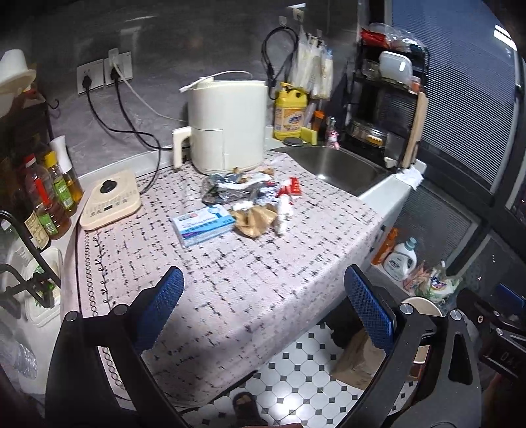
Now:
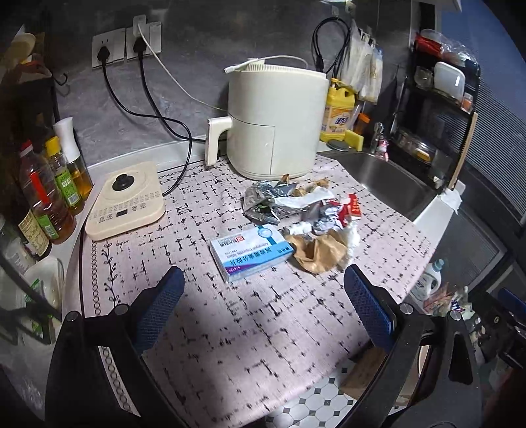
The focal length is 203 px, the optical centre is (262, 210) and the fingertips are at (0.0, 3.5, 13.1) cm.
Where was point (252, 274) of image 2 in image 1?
[203, 241]
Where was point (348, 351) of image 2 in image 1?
[282, 297]
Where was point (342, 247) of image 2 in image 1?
[271, 213]
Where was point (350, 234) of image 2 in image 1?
[280, 203]
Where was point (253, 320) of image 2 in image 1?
[202, 273]
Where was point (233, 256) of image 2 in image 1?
[188, 226]
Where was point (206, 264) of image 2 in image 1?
[171, 237]
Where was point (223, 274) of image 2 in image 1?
[182, 242]
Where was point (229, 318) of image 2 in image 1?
[185, 271]
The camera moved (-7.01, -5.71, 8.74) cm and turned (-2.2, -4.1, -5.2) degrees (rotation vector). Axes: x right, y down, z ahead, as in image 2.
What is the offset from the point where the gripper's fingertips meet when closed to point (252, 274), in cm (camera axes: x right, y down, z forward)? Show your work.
In image 1: (203, 241)
Lens distortion: small
Corrected for the turn = (203, 241) rotated by (2.2, 4.1, 5.2) degrees = (217, 228)
Shift in y = 228 - 274 = -46 px
Pixels from centre = 228 - 210 = 18 px
Depth = (focal length * move down - pixels from centre * move ahead) / shift = (203 * (-5.71) - 18 * 8.74) / (-46) = (-1159.13 - 157.32) / (-46) = -1316.45 / (-46) = 28.6 cm
Right of the camera: about -1.5 cm
Down from the camera: about 9.4 cm
Offset = (right, down, depth) - fingertips = (-1.5, 9.4, 28.6) - (0.0, 3.5, 13.1) = (-1.5, 5.9, 15.5) cm
If I closed now, would that point be between the fingertips? no
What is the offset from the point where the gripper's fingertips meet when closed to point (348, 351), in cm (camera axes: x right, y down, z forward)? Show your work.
In image 1: (282, 297)
Lens distortion: too large to triangulate
Depth by eye: about 19.3 cm
Right of the camera: about 10.8 cm
Down from the camera: about 17.7 cm
Offset = (right, down, depth) - fingertips = (10.8, 17.7, 19.3) - (0.0, 3.5, 13.1) = (10.8, 14.2, 6.2) cm
If I closed now, would that point be between the fingertips? no
